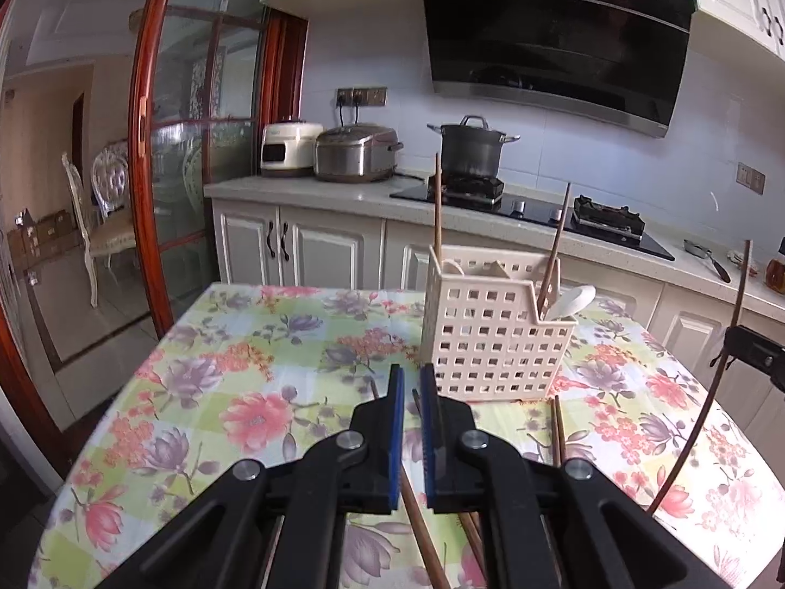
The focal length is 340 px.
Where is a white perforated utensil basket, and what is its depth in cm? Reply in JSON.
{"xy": [488, 346], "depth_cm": 30.9}
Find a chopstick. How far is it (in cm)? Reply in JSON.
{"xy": [433, 566], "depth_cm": 17.6}
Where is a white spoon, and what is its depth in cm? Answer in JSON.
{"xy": [575, 299], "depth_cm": 31.7}
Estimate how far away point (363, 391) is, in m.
0.350
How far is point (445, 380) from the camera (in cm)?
32.5
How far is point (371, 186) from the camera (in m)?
1.065
